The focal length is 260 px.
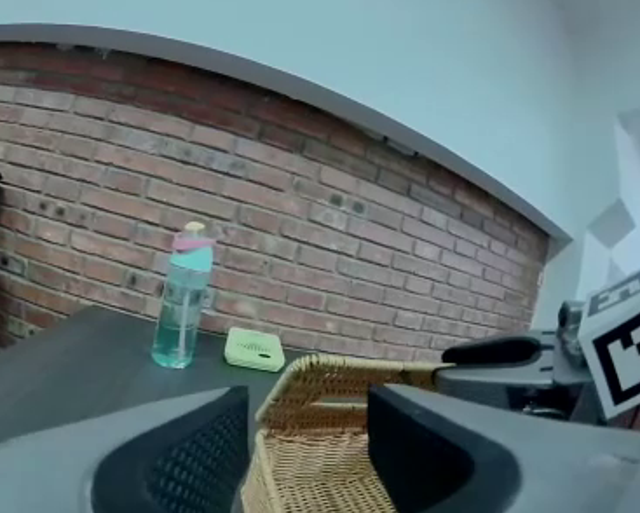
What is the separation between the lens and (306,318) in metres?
0.738

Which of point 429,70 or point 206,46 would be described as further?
point 429,70

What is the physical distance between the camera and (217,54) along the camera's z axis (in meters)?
0.512

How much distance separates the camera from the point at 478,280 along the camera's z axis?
0.934 m

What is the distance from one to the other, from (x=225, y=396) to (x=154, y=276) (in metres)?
0.643

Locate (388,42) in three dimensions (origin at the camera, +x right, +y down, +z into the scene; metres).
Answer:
(0.196, -0.616, 0.623)

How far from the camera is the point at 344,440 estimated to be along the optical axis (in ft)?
0.871

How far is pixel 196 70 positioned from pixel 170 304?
0.630 metres

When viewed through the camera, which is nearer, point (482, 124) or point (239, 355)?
point (239, 355)

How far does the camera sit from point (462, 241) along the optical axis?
0.897 metres

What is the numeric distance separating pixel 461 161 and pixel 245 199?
25.61 inches

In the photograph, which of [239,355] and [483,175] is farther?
[483,175]

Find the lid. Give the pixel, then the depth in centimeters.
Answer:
(347, 379), 20.4 centimeters

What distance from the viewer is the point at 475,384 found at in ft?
0.579

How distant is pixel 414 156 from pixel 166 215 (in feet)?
2.521

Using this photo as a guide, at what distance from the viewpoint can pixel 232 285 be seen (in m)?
0.673

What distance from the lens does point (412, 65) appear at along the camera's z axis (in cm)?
64.9

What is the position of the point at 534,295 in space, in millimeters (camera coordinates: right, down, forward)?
(1046, 190, 1069)
